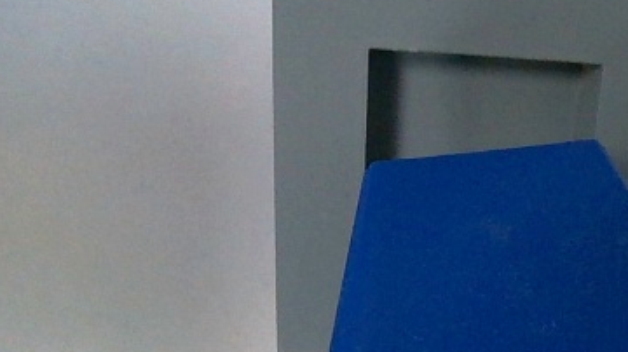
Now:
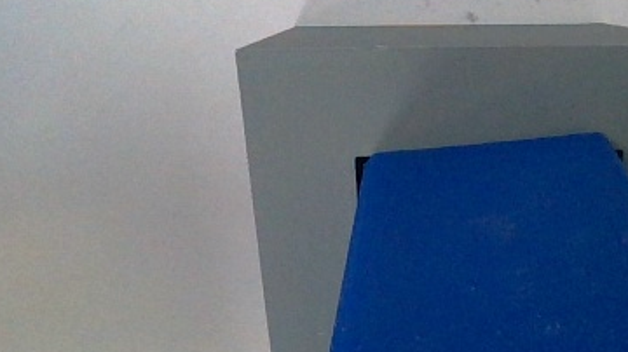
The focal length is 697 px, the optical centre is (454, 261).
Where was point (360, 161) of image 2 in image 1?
[370, 51]
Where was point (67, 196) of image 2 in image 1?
[71, 113]
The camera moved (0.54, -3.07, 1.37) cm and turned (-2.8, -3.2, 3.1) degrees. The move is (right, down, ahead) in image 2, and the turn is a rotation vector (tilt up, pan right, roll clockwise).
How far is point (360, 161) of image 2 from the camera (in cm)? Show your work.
Same point in image 1: (370, 51)
Lens distortion: small
Without the rotation = (370, 51) rotated by (2.8, 3.2, -3.1) degrees = (396, 18)
Shift in y = 18 − 161 = -143 px
Pixels from centre = 18 − 261 = -243 px
Depth = (focal length × move down − pixels from centre × move ahead) ÷ shift = (697 × (-3.07) − (-243) × 1.37) ÷ (-143) = (-2139.79 − (-332.91)) ÷ (-143) = -1806.88 ÷ (-143) = 12.6 cm
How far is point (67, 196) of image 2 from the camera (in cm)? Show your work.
Same point in image 1: (71, 113)
Lens distortion: small
Without the rotation = (71, 113) rotated by (2.8, 3.2, -3.1) degrees = (108, 101)
Shift in y = 101 − 196 = -95 px
Pixels from centre = 101 − 261 = -160 px
Depth = (focal length × move down − pixels from centre × move ahead) ÷ shift = (697 × (-3.07) − (-160) × 1.37) ÷ (-95) = (-2139.79 − (-219.2)) ÷ (-95) = -1920.59 ÷ (-95) = 20.2 cm
